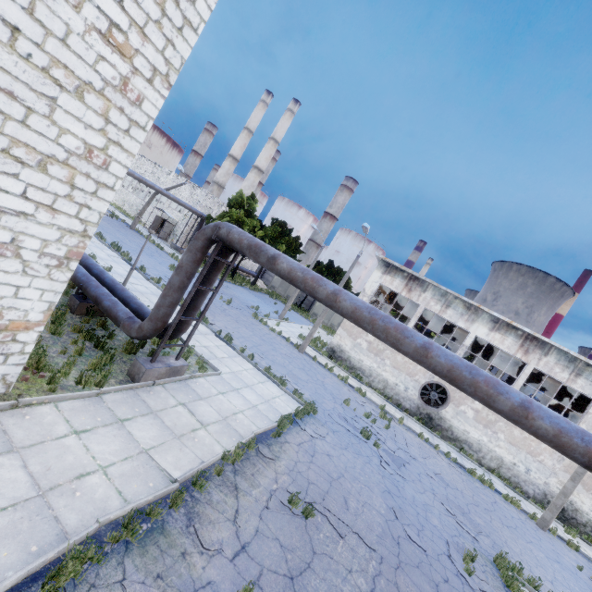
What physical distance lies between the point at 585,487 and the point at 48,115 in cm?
3064

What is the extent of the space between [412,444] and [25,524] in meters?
17.4

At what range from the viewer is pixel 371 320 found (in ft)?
21.1

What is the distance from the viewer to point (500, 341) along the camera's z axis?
2181 centimetres

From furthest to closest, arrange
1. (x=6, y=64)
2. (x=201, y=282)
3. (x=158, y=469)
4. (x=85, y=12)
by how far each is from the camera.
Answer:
(x=201, y=282) > (x=158, y=469) > (x=85, y=12) > (x=6, y=64)

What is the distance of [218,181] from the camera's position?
197ft

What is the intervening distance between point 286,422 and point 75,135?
991 cm

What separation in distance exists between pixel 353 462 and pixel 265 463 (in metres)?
4.56

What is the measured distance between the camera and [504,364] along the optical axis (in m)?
23.9

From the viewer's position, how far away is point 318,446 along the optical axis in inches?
436

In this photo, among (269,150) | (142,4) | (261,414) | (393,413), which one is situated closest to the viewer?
(142,4)

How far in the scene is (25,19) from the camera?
3.82 meters

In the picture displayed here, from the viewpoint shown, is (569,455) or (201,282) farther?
(201,282)

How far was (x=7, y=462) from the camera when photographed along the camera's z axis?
489 cm

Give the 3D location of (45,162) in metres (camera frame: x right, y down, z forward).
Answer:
(-3.97, -2.12, 4.70)

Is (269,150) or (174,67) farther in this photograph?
(269,150)

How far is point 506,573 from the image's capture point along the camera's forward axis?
9.68 meters

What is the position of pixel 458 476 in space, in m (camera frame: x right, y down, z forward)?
(9.04, 10.07, 16.48)

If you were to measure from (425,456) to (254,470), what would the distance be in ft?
40.9

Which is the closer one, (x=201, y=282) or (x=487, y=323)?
(x=201, y=282)

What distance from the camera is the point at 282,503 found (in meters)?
7.43

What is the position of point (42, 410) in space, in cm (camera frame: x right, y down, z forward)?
(-528, 237, 615)

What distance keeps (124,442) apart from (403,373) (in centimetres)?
2161
